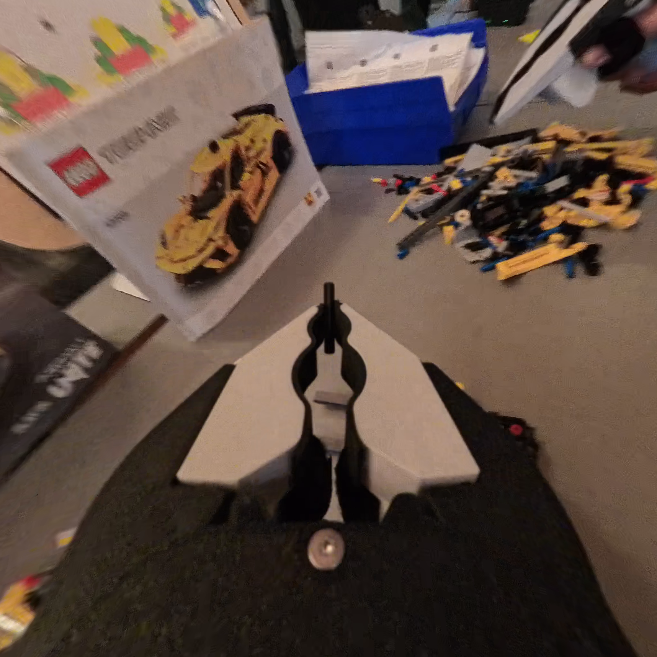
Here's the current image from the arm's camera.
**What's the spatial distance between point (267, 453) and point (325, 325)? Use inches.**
Approximately 2.8 in

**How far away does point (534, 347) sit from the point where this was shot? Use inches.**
Approximately 9.1 in

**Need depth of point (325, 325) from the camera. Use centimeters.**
Approximately 13.3 cm

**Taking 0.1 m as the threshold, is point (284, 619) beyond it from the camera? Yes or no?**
No

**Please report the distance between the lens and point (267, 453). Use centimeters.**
Approximately 6.8 cm

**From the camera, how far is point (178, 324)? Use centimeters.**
Approximately 30.5 cm

